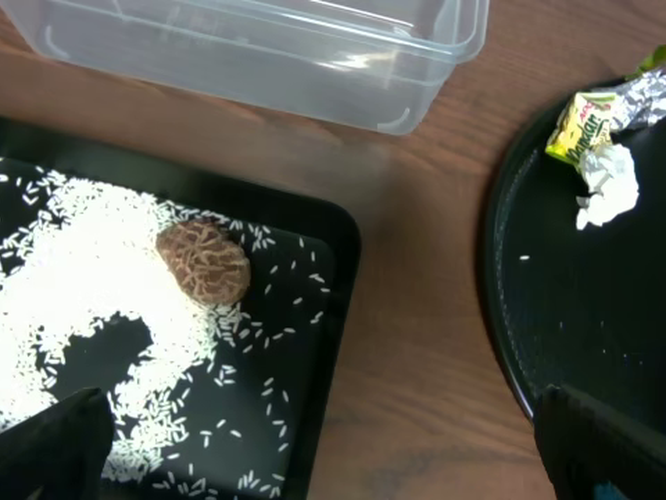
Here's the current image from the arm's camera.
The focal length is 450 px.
[INFO] the round black tray at x=629, y=304 from gripper fingertips: 30 centimetres
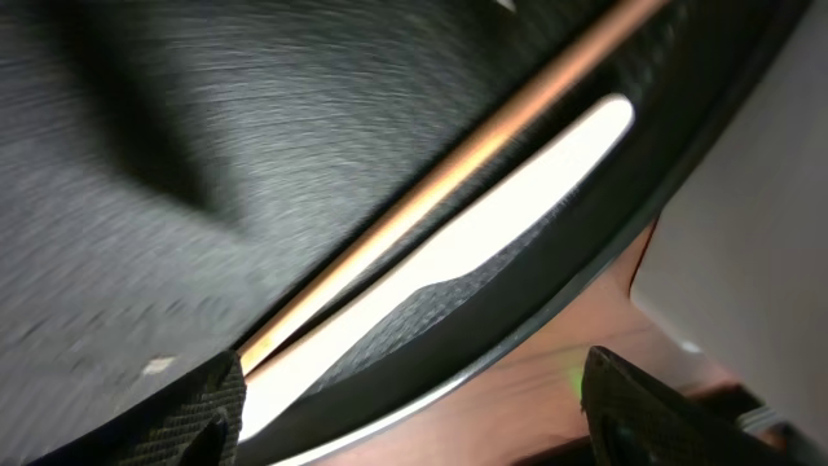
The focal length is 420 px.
[INFO] the chopstick at x=545, y=89 from gripper fingertips: 8 centimetres
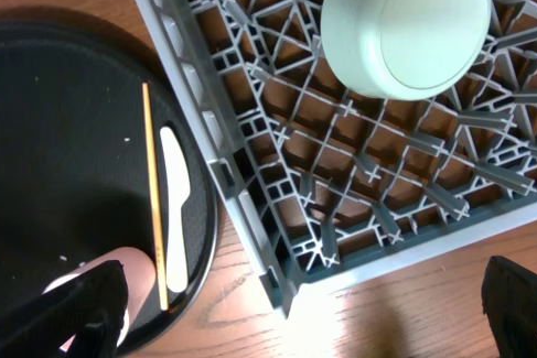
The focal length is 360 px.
[INFO] the round tray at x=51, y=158 from gripper fingertips: 38 centimetres
